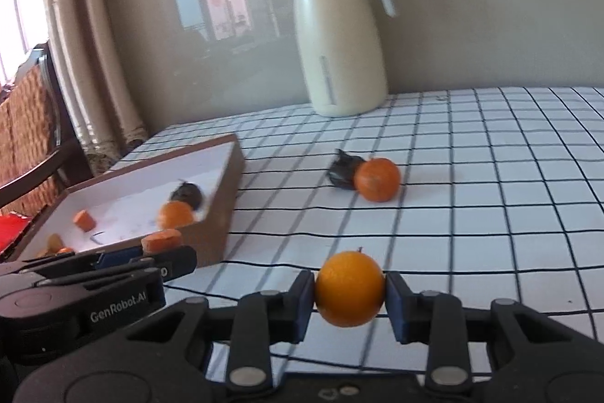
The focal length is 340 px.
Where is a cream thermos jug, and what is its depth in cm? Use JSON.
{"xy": [339, 44], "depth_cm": 47.9}
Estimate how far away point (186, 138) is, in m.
0.640
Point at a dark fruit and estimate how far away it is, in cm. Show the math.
Pixel: (341, 173)
Opposite edges: (338, 187), (349, 155)
Span in pixels = sqrt((349 - 338)^2 + (187 - 155)^2) = 34 px
True span: about 3.5 cm
Distance from the camera = focal length * true span / span in pixels = 340 * 3.5 / 34 = 35.0 cm
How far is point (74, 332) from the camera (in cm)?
8.9
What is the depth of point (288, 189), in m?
0.379
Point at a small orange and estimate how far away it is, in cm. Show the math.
Pixel: (377, 178)
Opposite edges: (353, 179), (400, 179)
Span in pixels = 400 - 353 = 47 px
True span: about 4.3 cm
Distance from the camera = focal length * true span / span in pixels = 340 * 4.3 / 47 = 31.1 cm
